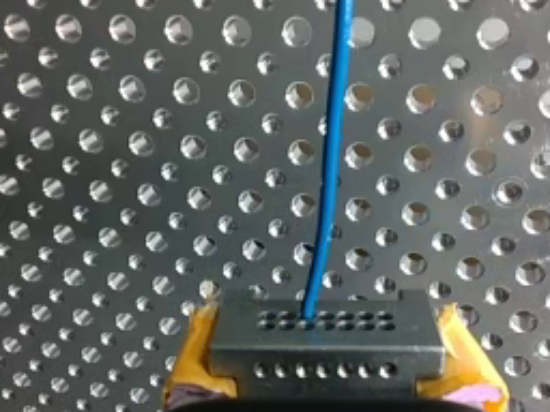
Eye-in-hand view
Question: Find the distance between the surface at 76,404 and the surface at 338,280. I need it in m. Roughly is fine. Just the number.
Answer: 0.15

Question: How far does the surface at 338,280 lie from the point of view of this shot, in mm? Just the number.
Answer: 245

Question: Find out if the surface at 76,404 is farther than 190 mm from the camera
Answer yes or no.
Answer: yes

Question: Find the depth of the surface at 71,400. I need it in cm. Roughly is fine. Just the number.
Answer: 31

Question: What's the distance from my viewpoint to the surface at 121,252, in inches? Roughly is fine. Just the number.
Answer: 10

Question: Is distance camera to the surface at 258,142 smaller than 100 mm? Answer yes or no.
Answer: no

